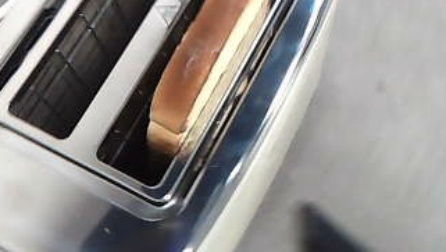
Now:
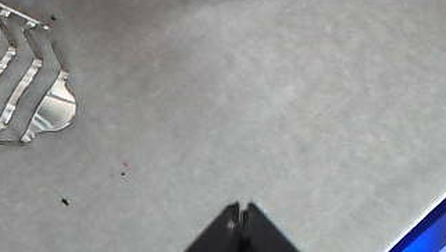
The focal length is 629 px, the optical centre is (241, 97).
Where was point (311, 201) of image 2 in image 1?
out of view
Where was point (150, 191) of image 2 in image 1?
out of view
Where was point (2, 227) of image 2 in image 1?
out of view
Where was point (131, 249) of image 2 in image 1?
out of view
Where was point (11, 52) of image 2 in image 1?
out of view
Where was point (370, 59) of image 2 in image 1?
out of view
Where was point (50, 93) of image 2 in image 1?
out of view
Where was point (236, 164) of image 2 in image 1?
out of view
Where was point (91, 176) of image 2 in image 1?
out of view
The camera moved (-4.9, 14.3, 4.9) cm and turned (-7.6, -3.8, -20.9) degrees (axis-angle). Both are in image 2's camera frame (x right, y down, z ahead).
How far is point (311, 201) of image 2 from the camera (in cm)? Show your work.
In image 1: out of view, so can't triangulate
Estimated depth ≈ 40.4 cm
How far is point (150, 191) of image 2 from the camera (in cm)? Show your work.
In image 1: out of view, so can't triangulate
Estimated depth ≈ 40.3 cm
